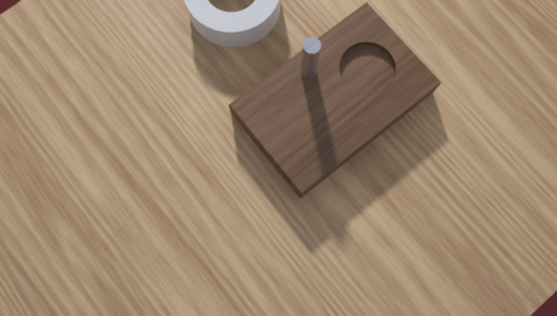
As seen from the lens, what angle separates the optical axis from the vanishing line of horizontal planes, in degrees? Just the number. 76
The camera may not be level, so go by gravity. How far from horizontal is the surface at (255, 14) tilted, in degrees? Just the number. 0
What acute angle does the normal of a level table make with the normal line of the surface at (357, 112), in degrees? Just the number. 0
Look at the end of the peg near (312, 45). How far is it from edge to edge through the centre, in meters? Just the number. 0.009
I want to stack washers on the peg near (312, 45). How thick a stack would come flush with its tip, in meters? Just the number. 0.032
